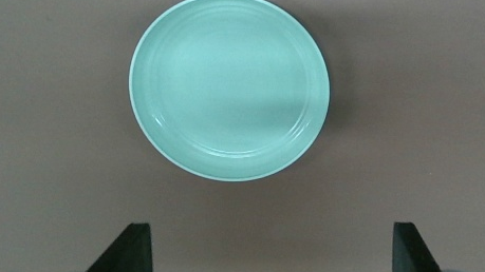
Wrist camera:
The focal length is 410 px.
Aligning the claw with the green plate at 228,85 in the tool frame takes 6.4 cm left and 3.0 cm up.
The remaining forward travel before the fingers are even with the green plate at 228,85 is 26.9 cm.
